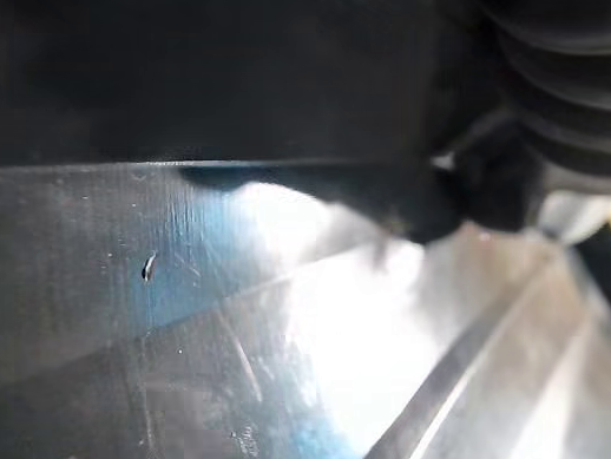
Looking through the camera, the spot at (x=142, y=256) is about 6.7cm away.
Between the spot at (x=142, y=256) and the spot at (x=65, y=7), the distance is 3.8cm.
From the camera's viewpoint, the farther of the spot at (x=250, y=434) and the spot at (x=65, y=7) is the spot at (x=250, y=434).
